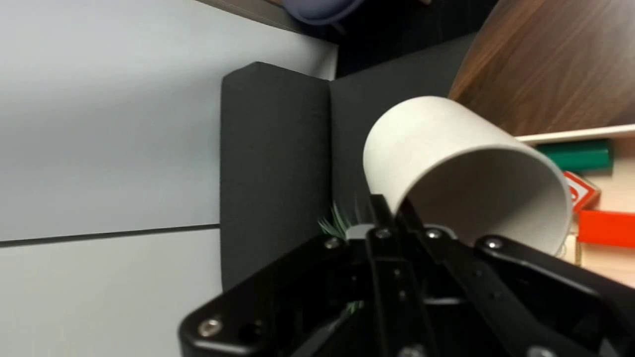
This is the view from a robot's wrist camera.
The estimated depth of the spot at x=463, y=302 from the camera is 0.1 m.
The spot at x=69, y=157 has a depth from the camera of 1.1 m.
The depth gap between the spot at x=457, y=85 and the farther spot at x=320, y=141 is 1.0 m.
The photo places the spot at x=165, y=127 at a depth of 1.3 m.
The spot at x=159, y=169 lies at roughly 1.3 m from the camera.
